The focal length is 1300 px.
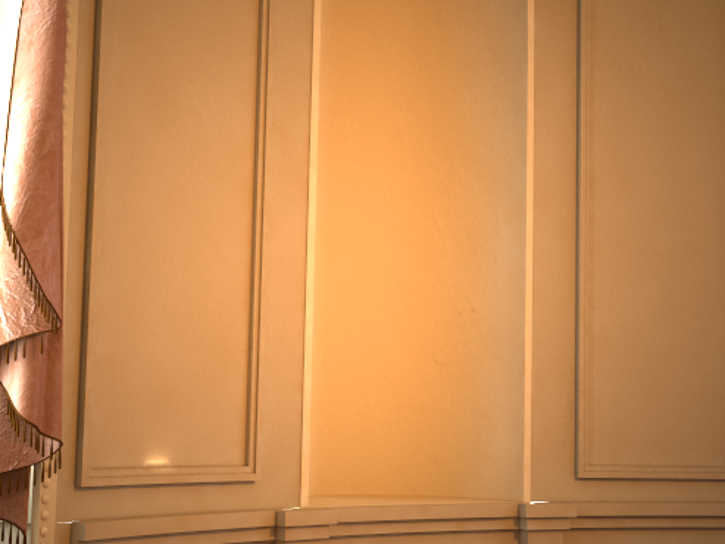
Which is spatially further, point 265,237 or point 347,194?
point 347,194

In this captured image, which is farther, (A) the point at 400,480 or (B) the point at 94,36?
(A) the point at 400,480

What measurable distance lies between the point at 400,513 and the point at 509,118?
1.49 metres

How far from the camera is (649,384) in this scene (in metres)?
4.74

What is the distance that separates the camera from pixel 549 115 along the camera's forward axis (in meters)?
4.67

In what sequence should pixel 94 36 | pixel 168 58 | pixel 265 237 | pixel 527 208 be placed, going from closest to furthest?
pixel 94 36
pixel 168 58
pixel 265 237
pixel 527 208

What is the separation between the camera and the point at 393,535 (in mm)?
4156

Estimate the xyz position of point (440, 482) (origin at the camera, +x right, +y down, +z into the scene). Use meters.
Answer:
(0.28, 0.76, 4.67)

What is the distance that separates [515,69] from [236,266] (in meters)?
1.47

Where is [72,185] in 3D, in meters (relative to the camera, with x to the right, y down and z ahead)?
(-0.73, -0.22, 3.26)

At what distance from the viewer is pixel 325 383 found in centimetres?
459

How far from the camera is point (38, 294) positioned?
9.82 ft

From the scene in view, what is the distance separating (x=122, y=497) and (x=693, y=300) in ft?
7.87

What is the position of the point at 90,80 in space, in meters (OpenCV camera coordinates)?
(-0.70, -0.49, 3.33)

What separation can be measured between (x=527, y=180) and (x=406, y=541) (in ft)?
4.36

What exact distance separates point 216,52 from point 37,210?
955mm

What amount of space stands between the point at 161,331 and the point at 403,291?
4.66 feet

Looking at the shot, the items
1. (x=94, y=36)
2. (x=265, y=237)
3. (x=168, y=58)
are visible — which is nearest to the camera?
(x=94, y=36)

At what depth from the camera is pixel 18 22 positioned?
330 centimetres

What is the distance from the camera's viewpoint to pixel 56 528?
3.16 m

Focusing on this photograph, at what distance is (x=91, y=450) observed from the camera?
326 centimetres

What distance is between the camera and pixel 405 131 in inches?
190
